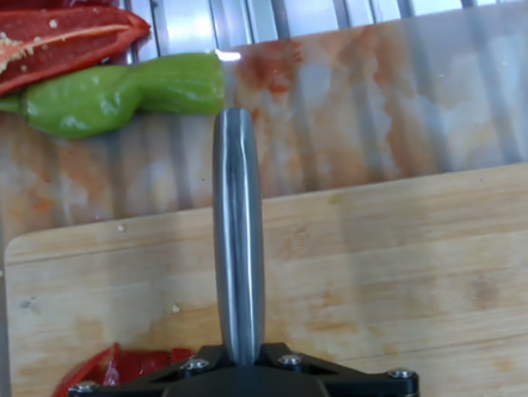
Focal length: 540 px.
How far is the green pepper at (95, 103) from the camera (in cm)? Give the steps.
Actual span ≈ 4.1 cm
Edges: (89, 68), (101, 132)
Apparent span = sqrt((101 - 89)^2 + (132 - 68)^2) = 65 px
Depth = focal length * actual span / apparent span = 540 * 4.1 / 65 = 34.1 cm
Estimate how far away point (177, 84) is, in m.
0.320
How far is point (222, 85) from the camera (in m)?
0.333
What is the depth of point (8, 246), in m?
0.321
